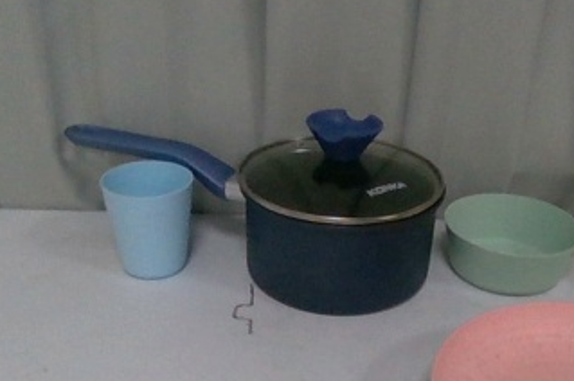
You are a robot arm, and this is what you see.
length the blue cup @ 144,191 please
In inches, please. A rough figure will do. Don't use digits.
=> four inches
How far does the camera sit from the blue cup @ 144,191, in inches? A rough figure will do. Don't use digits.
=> twenty-five inches
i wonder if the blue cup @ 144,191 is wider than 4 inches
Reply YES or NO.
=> NO
